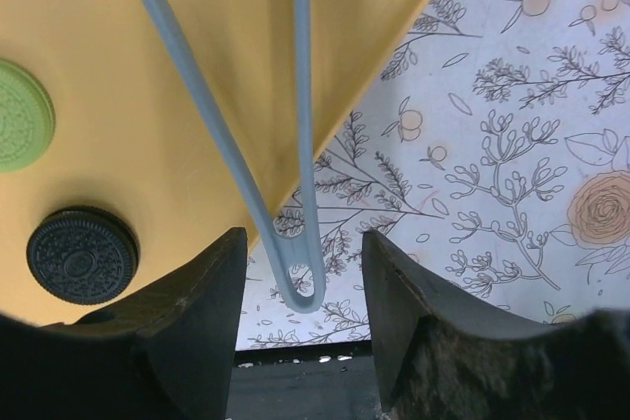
Query: Is the black cookie too wide to fit between the fingers when they open to 0.85 inches?
Result: yes
Query: Going by the picture alone, is the black cookie up or down from the yellow tray at (32,2)? One word.
Result: down
Query: Must the yellow tray at (32,2) go left or right to be in the horizontal centre of the picture?
Result: right
